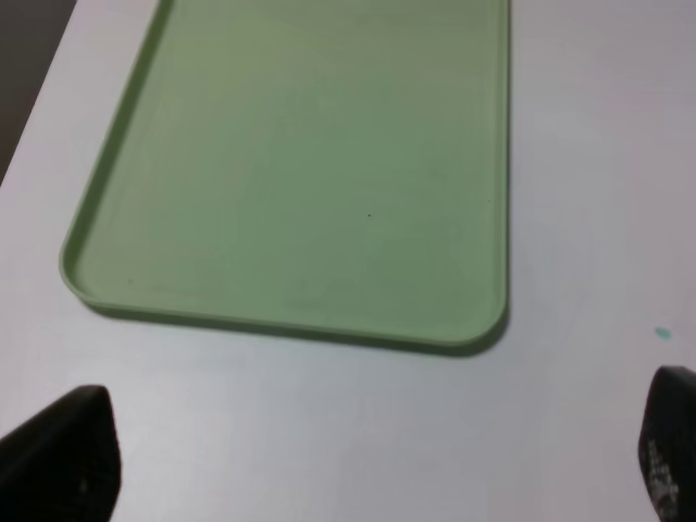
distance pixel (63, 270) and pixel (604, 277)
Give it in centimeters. 33 centimeters
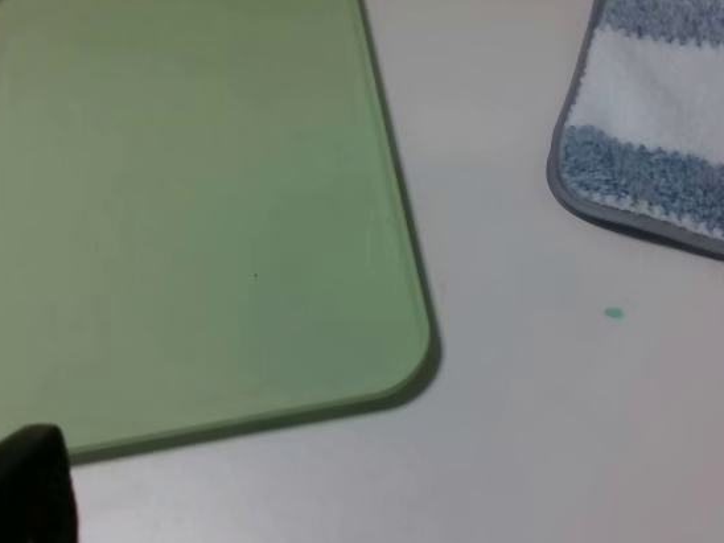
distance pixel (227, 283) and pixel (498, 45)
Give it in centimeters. 23 centimeters
